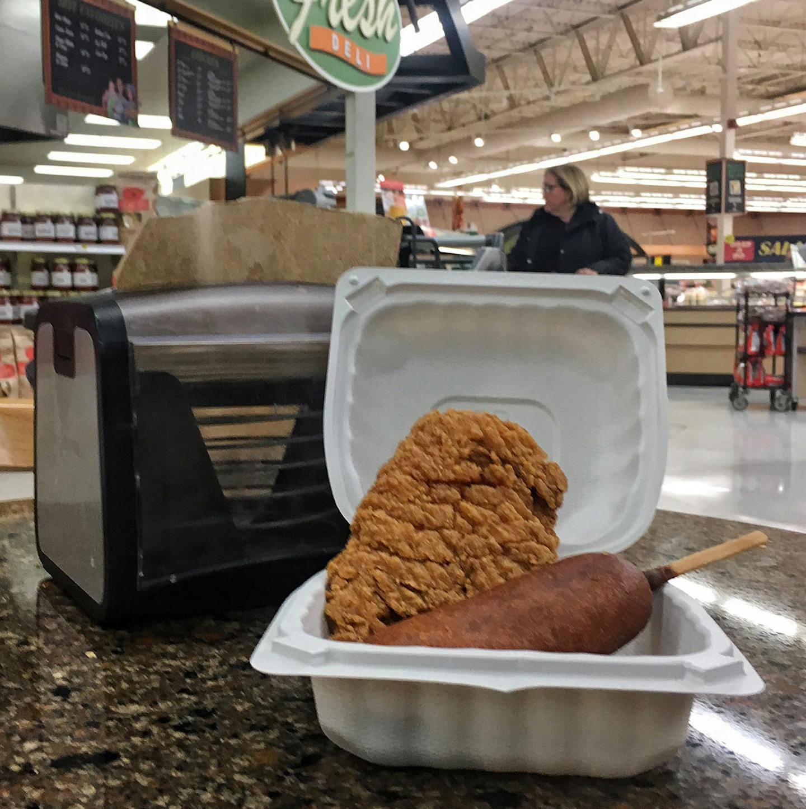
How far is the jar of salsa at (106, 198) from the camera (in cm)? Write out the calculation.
Opposite edges: (106, 184), (106, 212)
True size ~ 15.8 cm
Apparent size = 212 - 184 = 28 px
Focal length ~ 800 px
Distance = focal length * true size / apparent size = 800 * 15.8 / 28 = 451.4 cm
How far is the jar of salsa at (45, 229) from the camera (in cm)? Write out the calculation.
Opposite edges: (44, 214), (44, 241)
True size ~ 14.4 cm
Apparent size = 241 - 214 = 27 px
Distance = focal length * true size / apparent size = 800 * 14.4 / 27 = 426.7 cm
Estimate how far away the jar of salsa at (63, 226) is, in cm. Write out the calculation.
Opposite edges: (65, 214), (65, 242)
True size ~ 15.2 cm
Apparent size = 242 - 214 = 28 px
Distance = focal length * true size / apparent size = 800 * 15.2 / 28 = 434.3 cm
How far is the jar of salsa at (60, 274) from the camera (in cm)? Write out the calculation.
Opposite edges: (61, 258), (61, 290)
True size ~ 17.6 cm
Apparent size = 290 - 258 = 32 px
Distance = focal length * true size / apparent size = 800 * 17.6 / 32 = 440.0 cm
